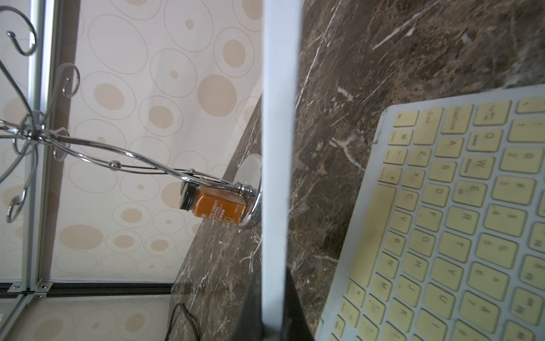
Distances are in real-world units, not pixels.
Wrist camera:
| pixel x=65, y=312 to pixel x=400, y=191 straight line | 39.4 inches |
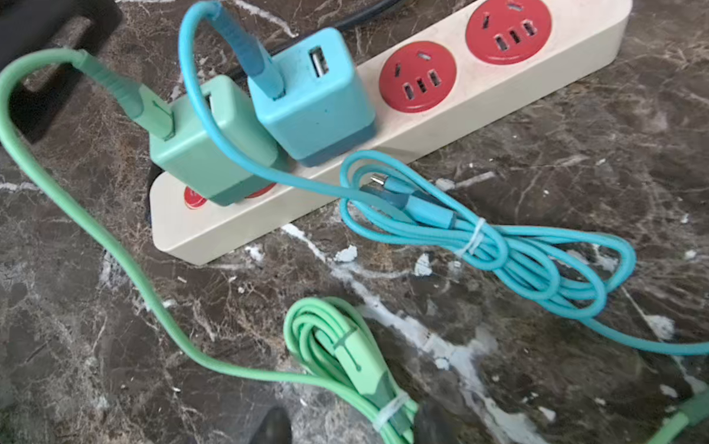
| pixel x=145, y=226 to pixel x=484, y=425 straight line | 8.6 inches |
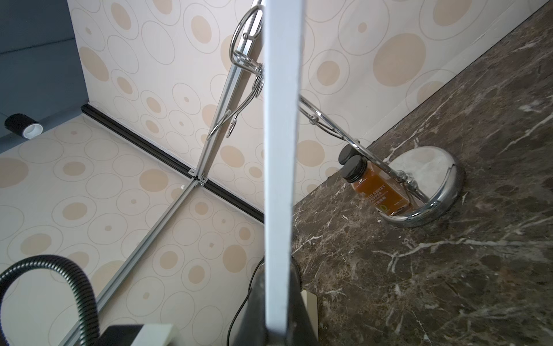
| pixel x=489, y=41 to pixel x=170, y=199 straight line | 39.7 inches |
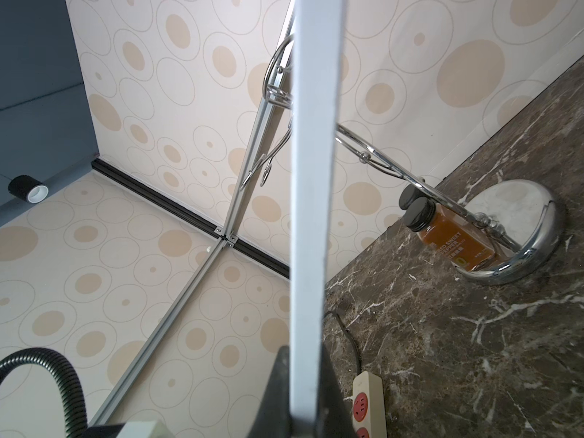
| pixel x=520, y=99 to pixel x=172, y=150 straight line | 33.4 inches |
